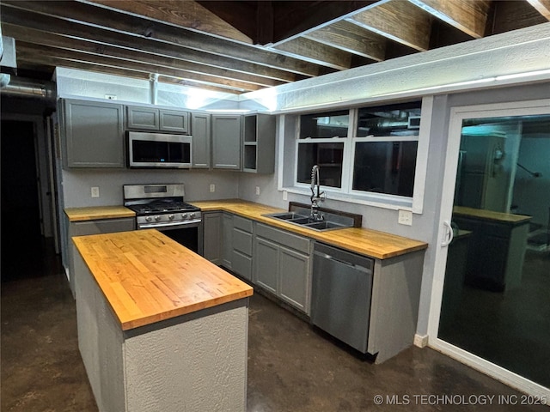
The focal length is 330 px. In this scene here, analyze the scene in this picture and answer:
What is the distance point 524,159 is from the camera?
7.38ft

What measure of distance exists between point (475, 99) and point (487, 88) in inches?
5.2

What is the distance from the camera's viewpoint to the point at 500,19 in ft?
7.36

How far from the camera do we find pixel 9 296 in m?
3.55

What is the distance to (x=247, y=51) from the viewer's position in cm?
285

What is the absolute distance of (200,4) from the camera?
6.95ft

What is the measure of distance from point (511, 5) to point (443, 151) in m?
1.02

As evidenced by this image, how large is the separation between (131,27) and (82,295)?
1872 millimetres

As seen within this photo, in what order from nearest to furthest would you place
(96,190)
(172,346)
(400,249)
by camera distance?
(172,346), (400,249), (96,190)

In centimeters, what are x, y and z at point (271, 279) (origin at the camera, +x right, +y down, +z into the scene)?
(-4, 77, 348)

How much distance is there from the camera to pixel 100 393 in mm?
1882

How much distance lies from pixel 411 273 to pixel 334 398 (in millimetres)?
1126

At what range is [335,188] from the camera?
3.68 m

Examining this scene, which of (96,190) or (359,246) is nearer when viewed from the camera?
(359,246)

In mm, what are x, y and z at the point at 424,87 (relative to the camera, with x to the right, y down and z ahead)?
(1198, -944, 2645)

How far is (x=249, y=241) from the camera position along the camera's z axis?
3775mm

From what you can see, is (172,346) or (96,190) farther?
(96,190)

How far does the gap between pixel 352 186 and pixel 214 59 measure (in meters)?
1.85

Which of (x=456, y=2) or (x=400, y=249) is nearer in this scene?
(x=456, y=2)

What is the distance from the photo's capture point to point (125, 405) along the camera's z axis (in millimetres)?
1353

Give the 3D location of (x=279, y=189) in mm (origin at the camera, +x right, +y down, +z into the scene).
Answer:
(60, -214, 4227)

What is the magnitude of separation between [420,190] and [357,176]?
0.86m

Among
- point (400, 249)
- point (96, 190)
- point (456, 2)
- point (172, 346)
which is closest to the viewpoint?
point (172, 346)
